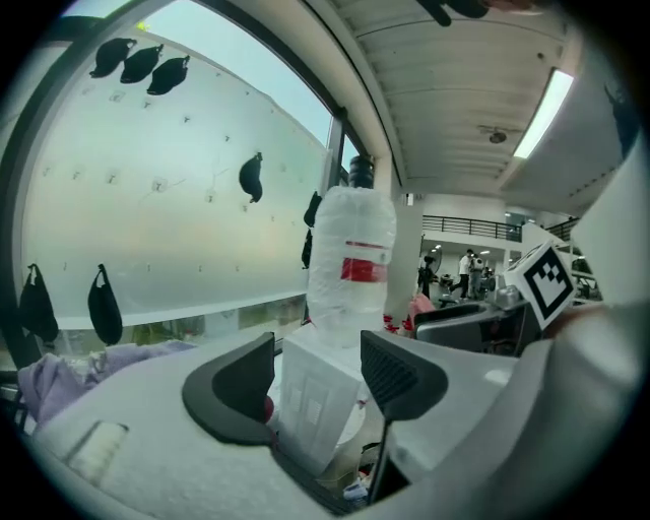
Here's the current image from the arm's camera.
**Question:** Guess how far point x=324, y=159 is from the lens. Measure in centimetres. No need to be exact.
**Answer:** 116 cm

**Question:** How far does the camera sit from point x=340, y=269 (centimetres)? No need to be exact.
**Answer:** 39 cm

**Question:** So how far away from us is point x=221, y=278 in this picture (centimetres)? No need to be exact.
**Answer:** 66 cm

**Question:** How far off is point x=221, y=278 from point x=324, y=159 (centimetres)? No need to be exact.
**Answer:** 117 cm

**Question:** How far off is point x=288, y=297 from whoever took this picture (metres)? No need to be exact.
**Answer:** 1.06 m

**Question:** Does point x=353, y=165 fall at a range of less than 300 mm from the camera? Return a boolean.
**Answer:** False

